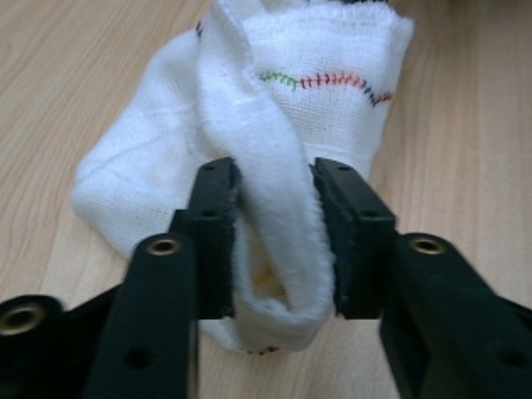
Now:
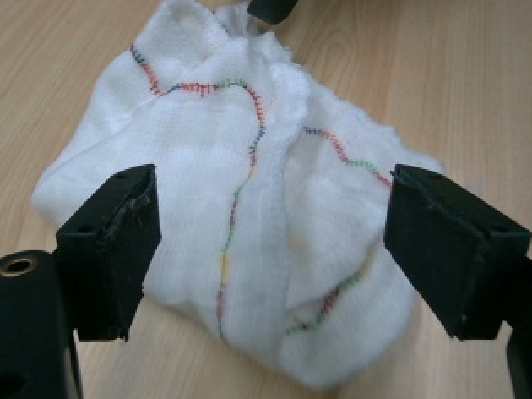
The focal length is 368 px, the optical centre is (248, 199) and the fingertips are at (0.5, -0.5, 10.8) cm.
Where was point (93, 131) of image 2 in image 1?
[148, 121]
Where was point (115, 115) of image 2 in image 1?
[173, 106]
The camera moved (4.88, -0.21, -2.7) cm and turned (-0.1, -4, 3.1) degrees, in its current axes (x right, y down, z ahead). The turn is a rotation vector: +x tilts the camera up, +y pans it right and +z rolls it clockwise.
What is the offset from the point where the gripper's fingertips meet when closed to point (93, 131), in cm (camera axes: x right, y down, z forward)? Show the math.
In image 1: (148, 121)
Lens distortion: small
With the camera's turn undone = (148, 121) rotated by (0.1, 4, -3.1) degrees = (171, 126)
Disparity in x = 171 - 93 = 78 px
Pixels from centre = 171 - 248 = -77 px
Depth = (focal length * move right - pixels from centre * move ahead) / disparity = (368 * 4.88 - (-77) * (-2.7)) / 78 = (1795.84 - 207.9) / 78 = 1587.94 / 78 = 20.4 cm
Right of the camera = (x - centre x) * depth / focal length = (93 - 248) * 20.4 / 368 = -8.6 cm
Down from the camera = (y - centre y) * depth / focal length = (131 - 199) * 20.4 / 368 = -3.8 cm
From the fingertips = (right, down, depth) - fingertips = (-8.6, -3.8, 20.4) - (0.5, -0.5, 10.8) = (-9.1, -3.3, 9.6) cm
Between the fingers? no
